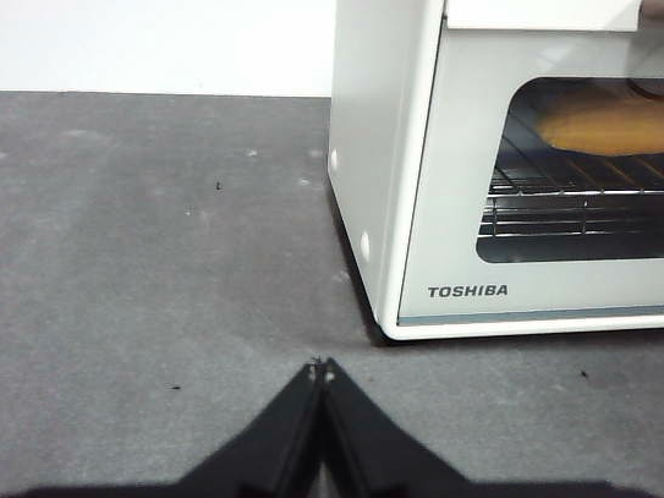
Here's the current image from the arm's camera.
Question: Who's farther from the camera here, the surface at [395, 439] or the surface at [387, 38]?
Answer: surface at [387, 38]

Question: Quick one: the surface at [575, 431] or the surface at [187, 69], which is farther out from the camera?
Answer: surface at [187, 69]

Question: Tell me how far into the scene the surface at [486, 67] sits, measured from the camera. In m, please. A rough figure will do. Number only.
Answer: 0.21

